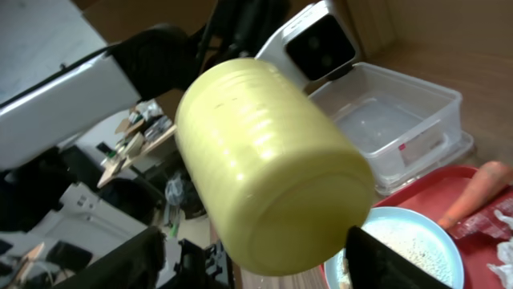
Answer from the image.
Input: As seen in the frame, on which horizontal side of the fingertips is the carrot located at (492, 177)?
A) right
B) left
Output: A
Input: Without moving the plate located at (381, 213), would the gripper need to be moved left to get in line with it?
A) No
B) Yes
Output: A
